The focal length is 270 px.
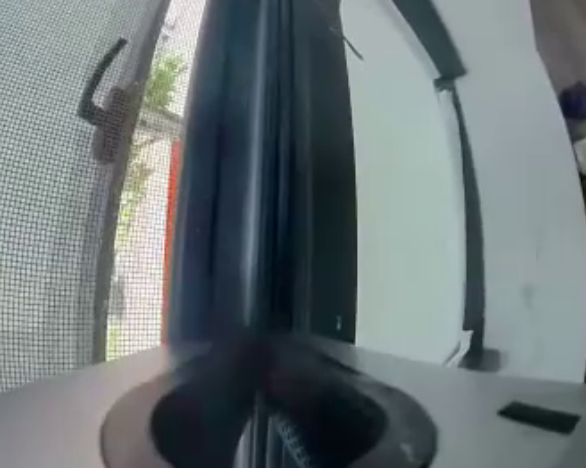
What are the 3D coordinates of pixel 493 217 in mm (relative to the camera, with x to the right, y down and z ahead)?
(598, -35, 718)

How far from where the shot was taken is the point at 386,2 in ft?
1.681

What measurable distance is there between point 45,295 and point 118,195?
0.546 ft

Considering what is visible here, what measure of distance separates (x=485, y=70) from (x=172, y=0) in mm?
957

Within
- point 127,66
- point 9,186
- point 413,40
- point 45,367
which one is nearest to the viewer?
point 9,186

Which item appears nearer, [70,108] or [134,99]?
[70,108]

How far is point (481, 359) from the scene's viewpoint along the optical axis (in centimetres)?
64.8

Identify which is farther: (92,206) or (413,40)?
(413,40)

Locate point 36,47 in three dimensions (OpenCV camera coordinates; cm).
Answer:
(-33.8, -24.0, 21.0)

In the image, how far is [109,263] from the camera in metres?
0.321

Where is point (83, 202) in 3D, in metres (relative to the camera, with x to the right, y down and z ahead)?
(-0.289, -0.036, 0.306)

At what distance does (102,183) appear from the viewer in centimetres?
31.4

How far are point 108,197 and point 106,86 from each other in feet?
0.545

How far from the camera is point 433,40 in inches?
24.87

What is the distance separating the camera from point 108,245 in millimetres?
320

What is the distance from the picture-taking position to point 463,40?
61.5 cm

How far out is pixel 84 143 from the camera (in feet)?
0.983

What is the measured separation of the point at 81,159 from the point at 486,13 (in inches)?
38.33

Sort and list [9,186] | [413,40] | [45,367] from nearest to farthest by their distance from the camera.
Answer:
[9,186] → [45,367] → [413,40]

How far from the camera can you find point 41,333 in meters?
0.253

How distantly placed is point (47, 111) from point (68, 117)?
0.103ft

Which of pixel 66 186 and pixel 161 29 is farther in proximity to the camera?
pixel 161 29

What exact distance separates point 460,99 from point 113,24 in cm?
100.0
